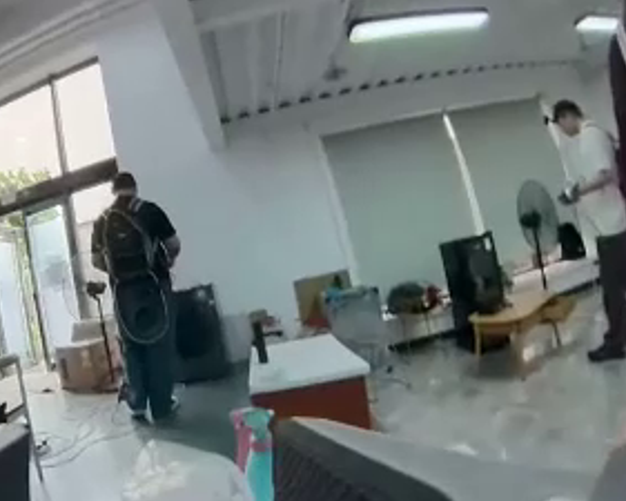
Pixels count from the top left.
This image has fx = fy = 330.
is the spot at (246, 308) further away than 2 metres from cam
yes

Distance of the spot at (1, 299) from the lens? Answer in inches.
133.3 inches

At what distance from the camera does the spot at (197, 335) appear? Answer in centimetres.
302.5 centimetres

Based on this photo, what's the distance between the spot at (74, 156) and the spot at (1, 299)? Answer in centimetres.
246.6 centimetres

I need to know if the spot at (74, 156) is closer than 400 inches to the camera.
yes

